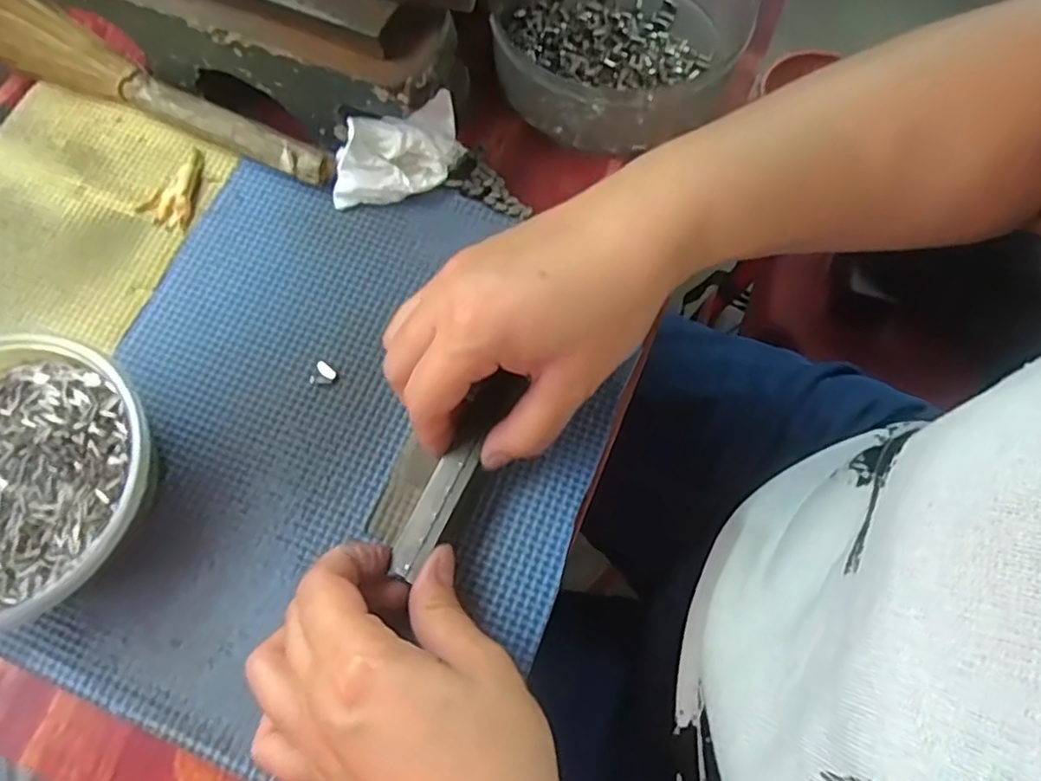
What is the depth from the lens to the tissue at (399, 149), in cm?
32.3
